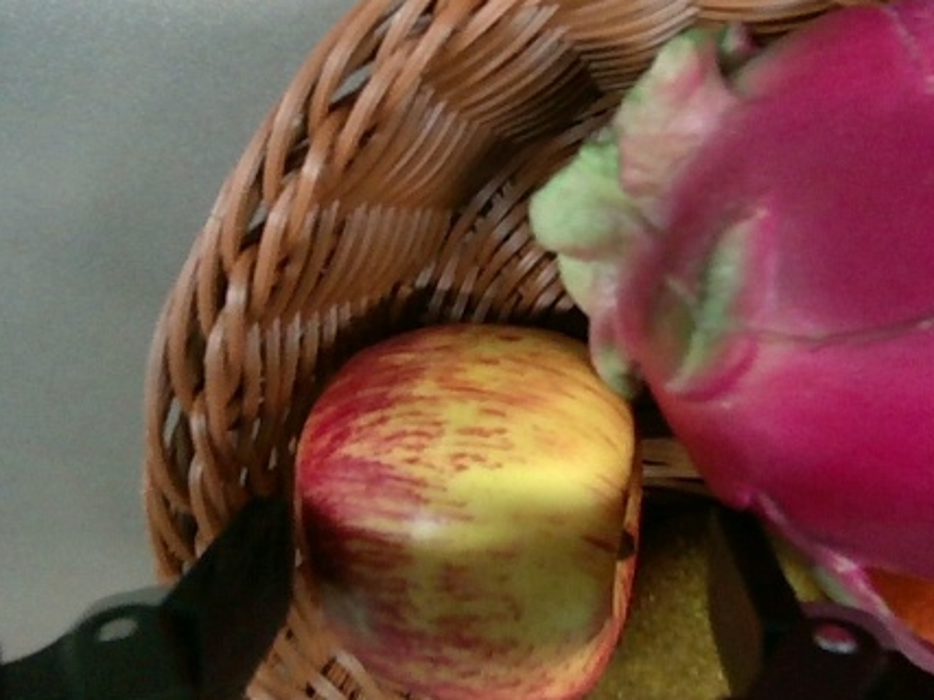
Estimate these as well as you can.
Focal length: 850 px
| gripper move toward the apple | left: 0 cm, then up: 3 cm, then back: 4 cm |
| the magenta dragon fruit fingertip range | 10 cm |
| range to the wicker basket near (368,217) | 15 cm |
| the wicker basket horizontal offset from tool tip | left: 2 cm |
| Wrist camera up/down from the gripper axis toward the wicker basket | up |
